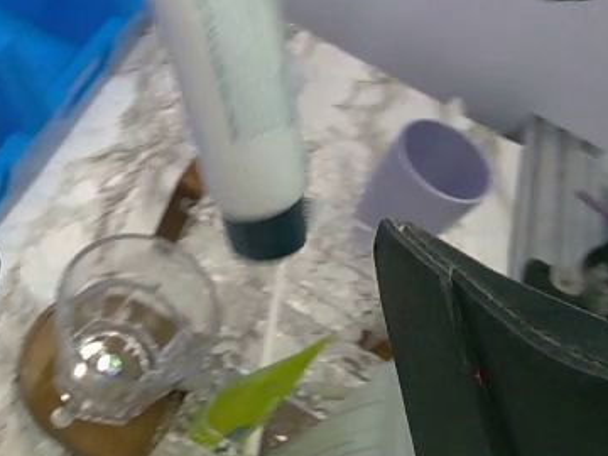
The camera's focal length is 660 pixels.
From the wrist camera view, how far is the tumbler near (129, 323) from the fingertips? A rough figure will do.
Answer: 27 cm
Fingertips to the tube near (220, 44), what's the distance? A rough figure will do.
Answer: 6 cm
